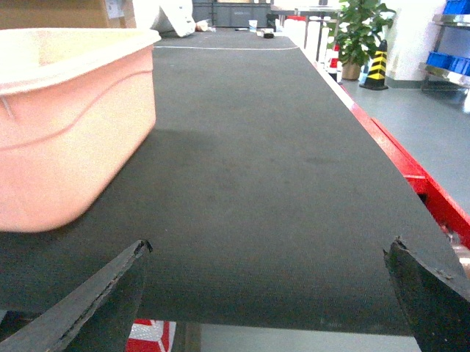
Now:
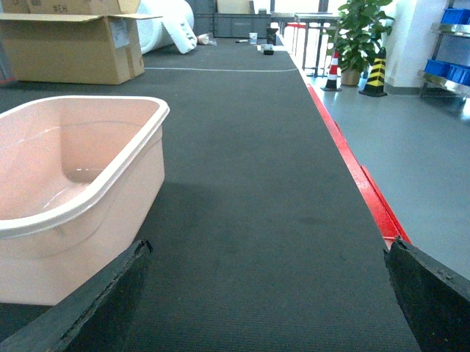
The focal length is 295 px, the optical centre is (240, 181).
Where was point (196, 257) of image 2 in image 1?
[188, 191]
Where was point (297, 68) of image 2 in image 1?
[299, 46]
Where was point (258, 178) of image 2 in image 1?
[259, 127]
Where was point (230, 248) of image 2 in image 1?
[228, 184]
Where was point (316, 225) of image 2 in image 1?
[325, 165]
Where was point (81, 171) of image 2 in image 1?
hidden
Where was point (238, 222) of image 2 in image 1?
[237, 162]
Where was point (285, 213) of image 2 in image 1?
[290, 155]
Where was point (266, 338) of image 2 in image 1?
[270, 267]
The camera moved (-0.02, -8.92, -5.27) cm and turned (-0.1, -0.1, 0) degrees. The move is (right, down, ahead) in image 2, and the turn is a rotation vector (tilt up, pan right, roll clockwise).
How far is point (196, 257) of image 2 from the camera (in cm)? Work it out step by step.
Same point in image 1: (188, 191)
Lens distortion: small
Corrected for the turn = (188, 191) rotated by (0.1, 0.1, 0) degrees = (189, 190)
Shift in y = 190 - 257 = -67 px
Pixels from centre = 190 - 181 = 9 px
Depth = (focal length * move down - pixels from centre * move ahead) / shift = (295 * (-8.92) - 9 * (-5.27)) / (-67) = (-2631.4 - (-47.43)) / (-67) = -2583.97 / (-67) = 38.6 cm
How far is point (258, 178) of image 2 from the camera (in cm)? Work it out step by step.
Same point in image 1: (259, 127)
Lens distortion: small
Corrected for the turn = (259, 127) rotated by (0.1, 0.1, 0) degrees = (260, 126)
Shift in y = 126 - 178 = -52 px
Pixels from centre = 126 - 181 = -55 px
Depth = (focal length * move down - pixels from centre * move ahead) / shift = (295 * (-8.92) - (-55) * (-5.27)) / (-52) = (-2631.4 - 289.85) / (-52) = -2921.25 / (-52) = 56.2 cm
